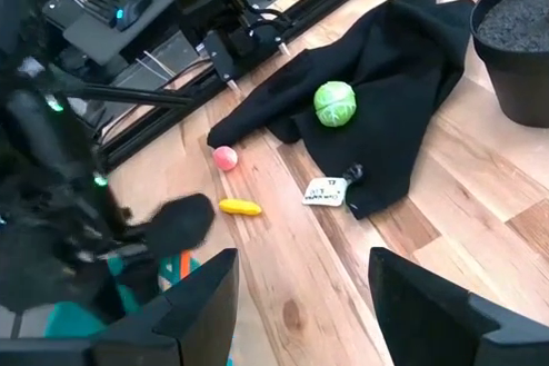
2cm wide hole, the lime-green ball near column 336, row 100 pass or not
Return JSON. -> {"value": false}
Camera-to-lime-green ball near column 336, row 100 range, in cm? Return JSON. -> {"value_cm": 42.0}
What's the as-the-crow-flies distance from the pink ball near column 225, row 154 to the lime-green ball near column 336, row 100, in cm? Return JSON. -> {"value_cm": 16.7}
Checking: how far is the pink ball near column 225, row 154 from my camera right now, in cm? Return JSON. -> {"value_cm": 49.6}
